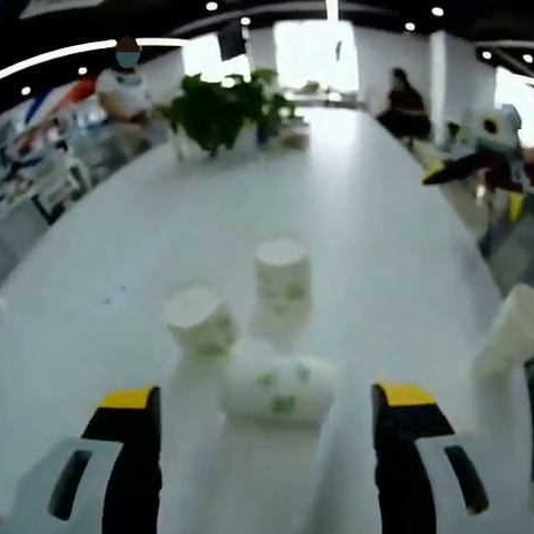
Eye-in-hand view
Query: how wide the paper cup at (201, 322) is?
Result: 5.2 cm
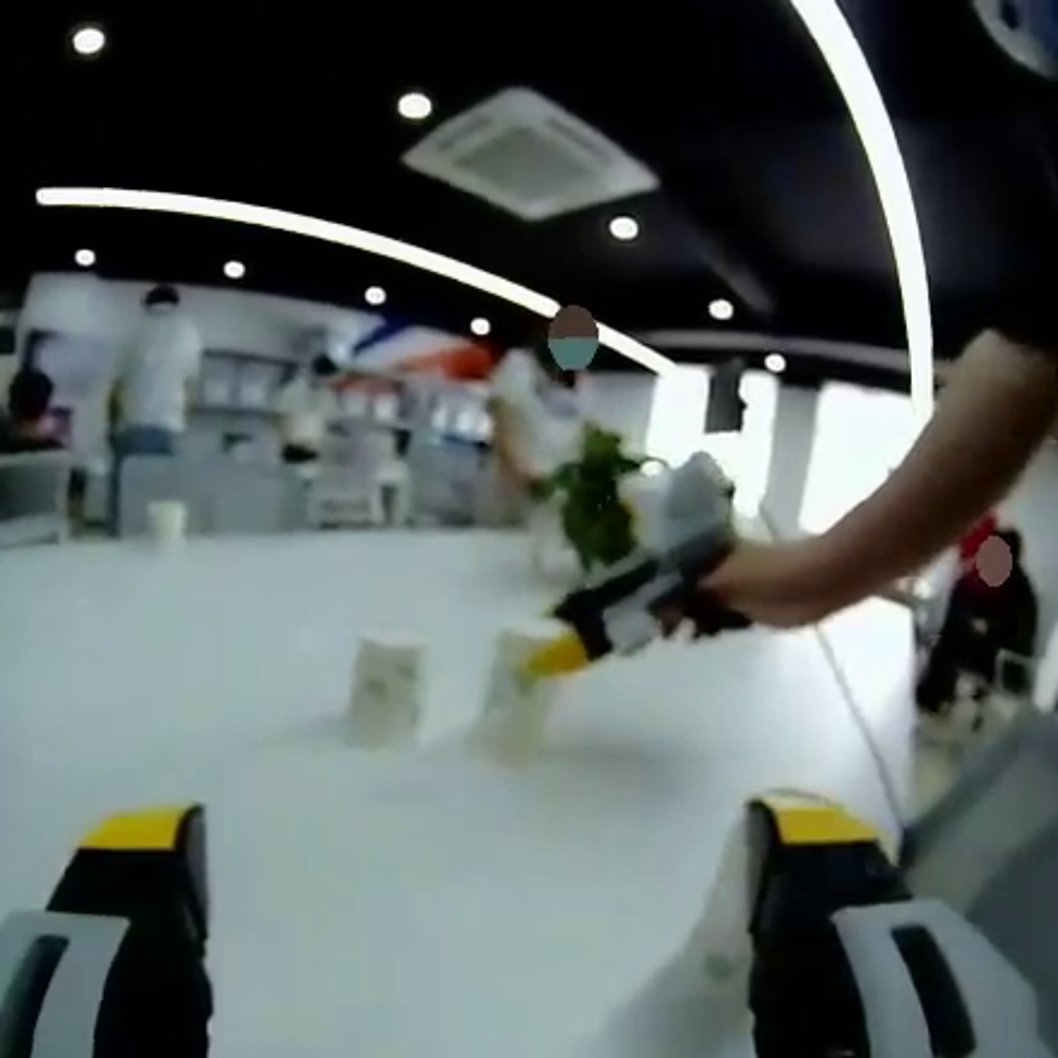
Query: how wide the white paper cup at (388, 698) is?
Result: 5.6 cm
